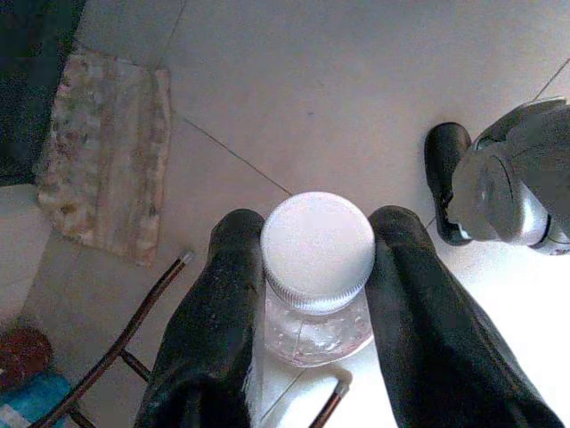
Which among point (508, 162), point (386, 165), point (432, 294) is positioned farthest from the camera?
point (386, 165)

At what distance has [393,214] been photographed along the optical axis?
3.66 inches

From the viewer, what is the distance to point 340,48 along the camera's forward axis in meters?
0.592

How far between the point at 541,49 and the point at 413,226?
23.59 inches

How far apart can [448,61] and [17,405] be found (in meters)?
1.140

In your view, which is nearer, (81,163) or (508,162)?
(508,162)

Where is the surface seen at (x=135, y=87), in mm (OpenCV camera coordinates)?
(-301, -247, 706)

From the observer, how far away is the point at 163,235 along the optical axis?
78.1cm

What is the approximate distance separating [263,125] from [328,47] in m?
0.172

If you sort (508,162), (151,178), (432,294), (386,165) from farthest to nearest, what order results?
(151,178) → (386,165) → (508,162) → (432,294)

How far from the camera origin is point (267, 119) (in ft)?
2.155

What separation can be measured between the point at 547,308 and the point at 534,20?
440mm

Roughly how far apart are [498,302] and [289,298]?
637 mm

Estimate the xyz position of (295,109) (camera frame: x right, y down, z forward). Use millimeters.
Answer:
(11, -184, 637)

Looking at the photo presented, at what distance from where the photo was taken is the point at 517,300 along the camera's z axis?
59.2 centimetres

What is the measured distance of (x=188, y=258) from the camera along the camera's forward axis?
765 mm

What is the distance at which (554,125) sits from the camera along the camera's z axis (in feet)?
0.726

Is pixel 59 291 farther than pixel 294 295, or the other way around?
pixel 59 291

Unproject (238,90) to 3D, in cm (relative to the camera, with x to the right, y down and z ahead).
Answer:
(-9.3, -22.6, 66.2)

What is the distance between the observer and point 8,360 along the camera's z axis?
0.852m

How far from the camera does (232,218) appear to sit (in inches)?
3.67

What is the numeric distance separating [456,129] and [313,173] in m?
0.241

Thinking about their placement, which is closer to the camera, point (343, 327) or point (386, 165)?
point (343, 327)
